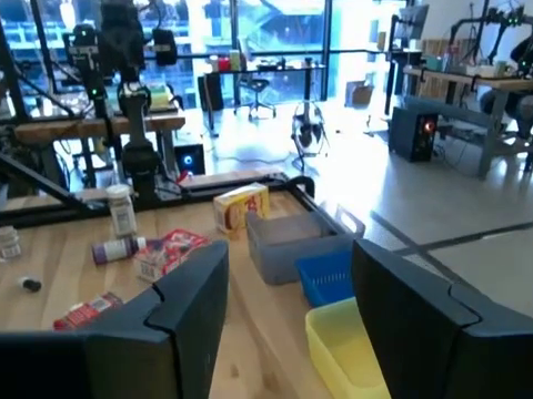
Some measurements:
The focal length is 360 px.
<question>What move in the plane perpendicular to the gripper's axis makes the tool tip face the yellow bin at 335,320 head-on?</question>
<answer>8.6 centimetres right; 26.7 centimetres down</answer>
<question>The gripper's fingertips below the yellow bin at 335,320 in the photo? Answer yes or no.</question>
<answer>no</answer>
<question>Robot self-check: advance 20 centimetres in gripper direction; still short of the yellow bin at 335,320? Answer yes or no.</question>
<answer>yes</answer>
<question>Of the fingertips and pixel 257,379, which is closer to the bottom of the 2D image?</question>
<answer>pixel 257,379</answer>
